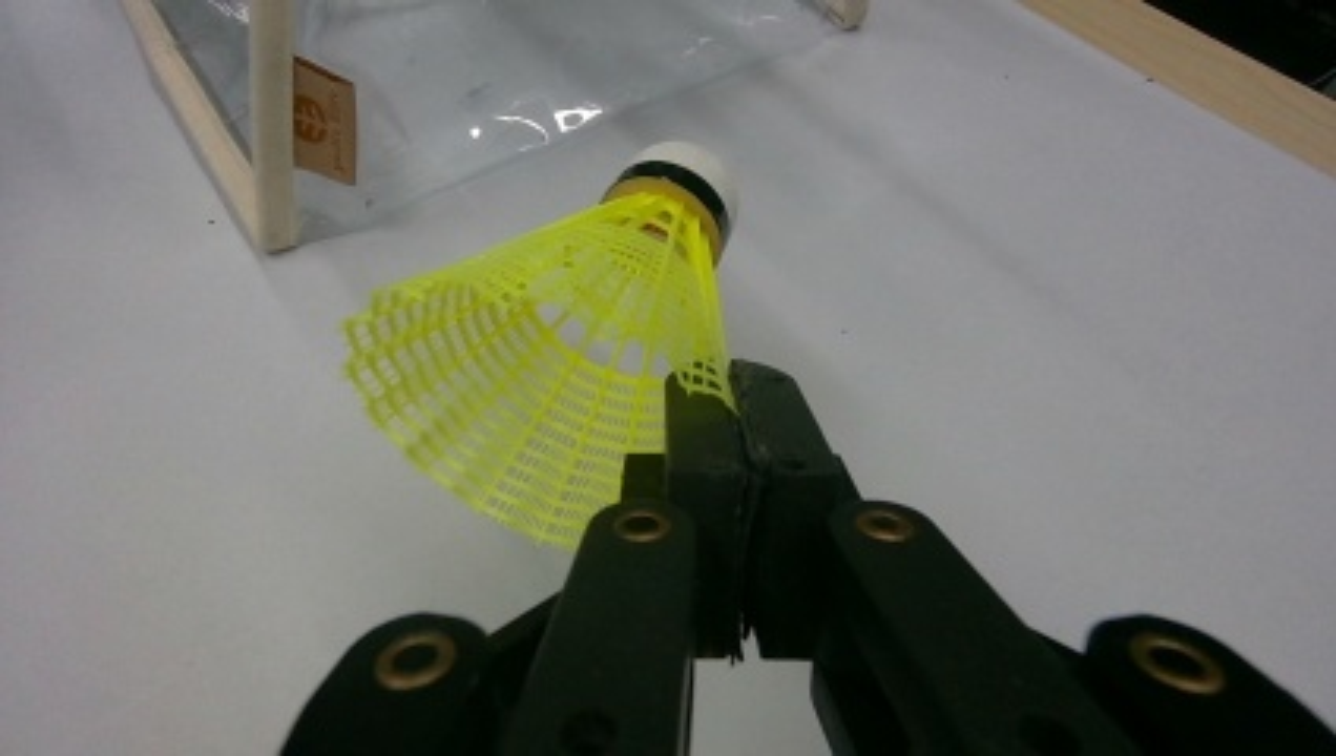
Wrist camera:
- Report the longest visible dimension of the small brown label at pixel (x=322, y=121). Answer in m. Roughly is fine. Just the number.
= 0.03
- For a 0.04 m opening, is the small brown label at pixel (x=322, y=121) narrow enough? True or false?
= True
